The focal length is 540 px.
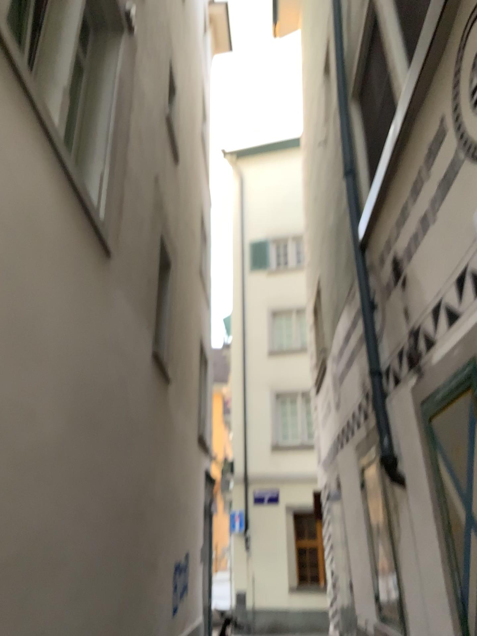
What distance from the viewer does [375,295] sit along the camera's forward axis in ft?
14.4

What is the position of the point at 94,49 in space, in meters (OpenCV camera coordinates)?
(-1.15, -2.11, 4.26)

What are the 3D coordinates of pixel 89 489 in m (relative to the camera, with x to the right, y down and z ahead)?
(-0.89, 1.03, 3.20)

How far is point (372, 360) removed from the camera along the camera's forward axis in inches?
175

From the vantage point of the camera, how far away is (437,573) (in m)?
3.32

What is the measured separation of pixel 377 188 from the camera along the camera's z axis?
13.4ft

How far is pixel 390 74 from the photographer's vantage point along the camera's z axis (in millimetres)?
4094

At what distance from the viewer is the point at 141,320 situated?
192 inches

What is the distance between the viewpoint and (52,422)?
2627 mm

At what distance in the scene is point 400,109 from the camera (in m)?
3.38

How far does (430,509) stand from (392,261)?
5.54ft

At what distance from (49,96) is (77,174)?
1.79 ft

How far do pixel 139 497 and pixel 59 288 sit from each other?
8.08 ft

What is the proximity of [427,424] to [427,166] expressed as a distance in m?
1.55

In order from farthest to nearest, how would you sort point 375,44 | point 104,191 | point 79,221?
1. point 375,44
2. point 104,191
3. point 79,221

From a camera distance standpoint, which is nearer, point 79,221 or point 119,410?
point 79,221

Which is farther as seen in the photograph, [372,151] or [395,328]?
[372,151]

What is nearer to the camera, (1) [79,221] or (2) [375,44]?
(1) [79,221]

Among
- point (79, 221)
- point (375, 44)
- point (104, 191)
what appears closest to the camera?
point (79, 221)

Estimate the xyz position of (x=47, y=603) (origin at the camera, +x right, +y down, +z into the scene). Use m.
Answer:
(-0.90, 1.34, 2.51)

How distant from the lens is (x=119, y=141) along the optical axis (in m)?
4.28

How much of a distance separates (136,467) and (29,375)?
7.71 feet

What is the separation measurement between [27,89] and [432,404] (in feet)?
8.99
